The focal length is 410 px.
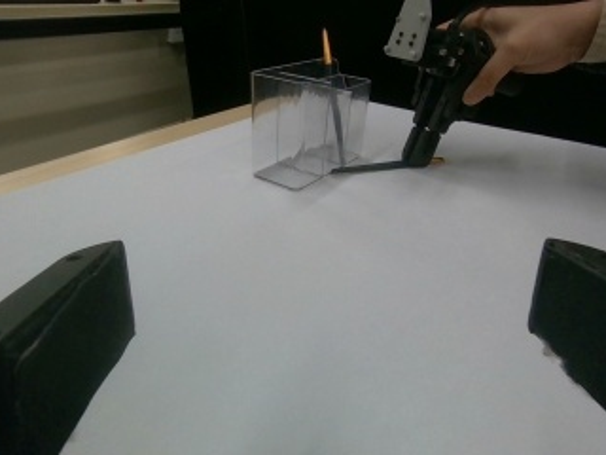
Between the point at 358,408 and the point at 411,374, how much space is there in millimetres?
37

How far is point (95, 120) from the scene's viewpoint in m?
1.536

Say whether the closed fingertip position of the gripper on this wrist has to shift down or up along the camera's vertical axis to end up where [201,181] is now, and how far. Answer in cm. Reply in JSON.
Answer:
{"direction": "up", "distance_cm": 5.3}

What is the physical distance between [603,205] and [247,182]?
34.1 centimetres

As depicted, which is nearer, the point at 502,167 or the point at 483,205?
the point at 483,205

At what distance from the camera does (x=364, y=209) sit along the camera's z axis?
366 mm

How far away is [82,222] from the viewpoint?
0.321 meters

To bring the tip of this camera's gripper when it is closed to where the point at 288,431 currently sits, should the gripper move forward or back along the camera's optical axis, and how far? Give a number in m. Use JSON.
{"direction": "forward", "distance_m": 0.070}

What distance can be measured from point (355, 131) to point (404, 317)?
24.4 centimetres

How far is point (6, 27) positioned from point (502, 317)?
1135 millimetres

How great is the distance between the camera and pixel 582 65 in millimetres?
396

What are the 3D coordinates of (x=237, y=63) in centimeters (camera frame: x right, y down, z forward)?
(-24.1, -59.9, 149.5)

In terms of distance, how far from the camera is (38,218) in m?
0.322

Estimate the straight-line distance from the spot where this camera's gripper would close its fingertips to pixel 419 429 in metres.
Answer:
0.122

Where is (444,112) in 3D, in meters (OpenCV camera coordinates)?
(0.141, -0.115, 0.417)

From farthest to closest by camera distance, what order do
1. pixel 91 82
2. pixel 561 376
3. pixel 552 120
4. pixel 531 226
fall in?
pixel 91 82 > pixel 552 120 > pixel 531 226 > pixel 561 376

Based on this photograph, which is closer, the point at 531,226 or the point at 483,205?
the point at 531,226

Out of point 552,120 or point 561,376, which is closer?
point 561,376

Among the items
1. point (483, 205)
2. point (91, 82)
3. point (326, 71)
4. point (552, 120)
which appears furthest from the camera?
point (91, 82)

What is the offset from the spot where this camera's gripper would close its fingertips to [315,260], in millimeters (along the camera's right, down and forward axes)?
(2, 16, 183)

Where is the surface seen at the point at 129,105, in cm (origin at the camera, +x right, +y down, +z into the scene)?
(-70.3, -49.4, 163.8)

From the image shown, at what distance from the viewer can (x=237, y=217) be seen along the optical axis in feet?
1.126

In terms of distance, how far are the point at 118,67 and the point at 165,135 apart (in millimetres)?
1209

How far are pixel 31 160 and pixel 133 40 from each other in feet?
1.949

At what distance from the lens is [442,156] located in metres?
0.486

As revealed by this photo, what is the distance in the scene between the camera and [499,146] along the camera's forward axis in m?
0.525

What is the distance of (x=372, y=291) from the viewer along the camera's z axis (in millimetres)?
272
